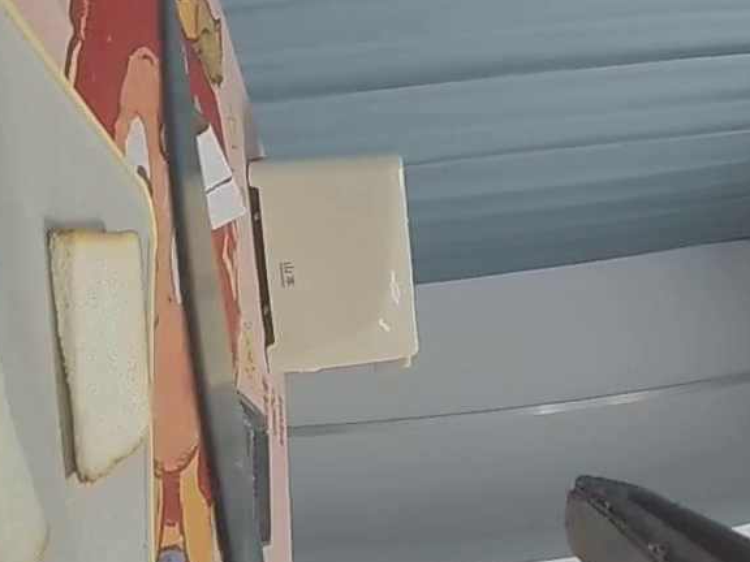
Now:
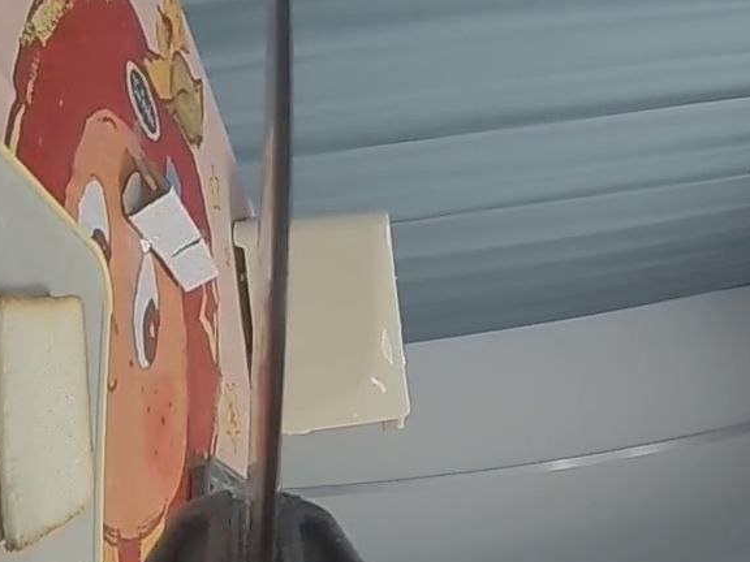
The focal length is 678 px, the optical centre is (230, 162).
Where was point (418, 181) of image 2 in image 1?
[420, 125]
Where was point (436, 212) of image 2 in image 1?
[437, 157]
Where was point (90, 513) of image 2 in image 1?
[145, 446]
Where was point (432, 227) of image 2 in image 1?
[433, 171]
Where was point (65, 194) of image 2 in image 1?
[115, 130]
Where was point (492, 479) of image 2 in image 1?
[481, 421]
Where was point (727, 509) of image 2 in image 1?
[709, 458]
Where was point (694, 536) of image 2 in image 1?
[677, 484]
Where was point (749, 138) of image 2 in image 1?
[747, 94]
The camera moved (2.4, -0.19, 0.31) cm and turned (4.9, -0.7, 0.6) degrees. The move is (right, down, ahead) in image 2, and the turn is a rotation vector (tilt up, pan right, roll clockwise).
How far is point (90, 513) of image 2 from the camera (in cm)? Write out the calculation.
Same point in image 1: (145, 446)
Lens distortion: too large to triangulate
Depth by eye ≈ 24.5 cm
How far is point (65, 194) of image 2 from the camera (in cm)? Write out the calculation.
Same point in image 1: (115, 130)
Lens distortion: small
With the camera's turn undone = (115, 130) rotated by (-4.9, 0.7, -0.6) degrees = (124, 189)
Parallax in x = 124 - 65 = 59 px
Pixels from centre = 124 - 230 = -106 px
Depth = (focal length * move right - pixels from centre * move ahead) / parallax = (678 * 2.4 - (-106) * 0.31) / 59 = (1627.2 - (-32.86)) / 59 = 1660.06 / 59 = 28.1 cm
